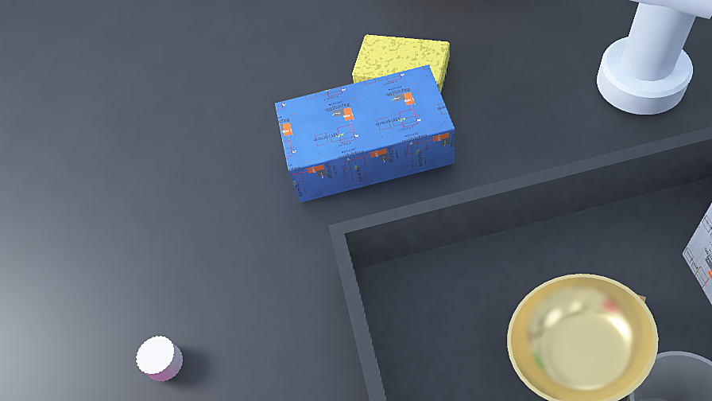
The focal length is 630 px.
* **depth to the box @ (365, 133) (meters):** 0.64
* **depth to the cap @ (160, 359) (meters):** 0.58
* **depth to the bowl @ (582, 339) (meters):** 0.50
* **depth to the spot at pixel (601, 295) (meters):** 0.50
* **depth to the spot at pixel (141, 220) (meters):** 0.69
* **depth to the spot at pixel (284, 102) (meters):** 0.67
